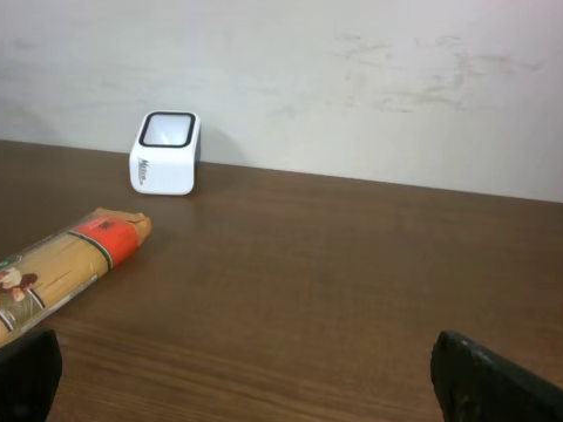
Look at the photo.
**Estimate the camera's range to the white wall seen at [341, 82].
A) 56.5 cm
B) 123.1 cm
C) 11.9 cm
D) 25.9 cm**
A) 56.5 cm

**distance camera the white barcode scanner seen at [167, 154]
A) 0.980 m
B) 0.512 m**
B) 0.512 m

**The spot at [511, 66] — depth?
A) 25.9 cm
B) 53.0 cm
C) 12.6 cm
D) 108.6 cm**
B) 53.0 cm

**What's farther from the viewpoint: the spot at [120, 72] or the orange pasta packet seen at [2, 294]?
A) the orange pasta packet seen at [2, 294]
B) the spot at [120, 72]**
B) the spot at [120, 72]

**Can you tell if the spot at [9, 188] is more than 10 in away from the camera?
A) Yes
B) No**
A) Yes

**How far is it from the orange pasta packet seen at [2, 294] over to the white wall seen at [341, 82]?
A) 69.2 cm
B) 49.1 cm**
B) 49.1 cm

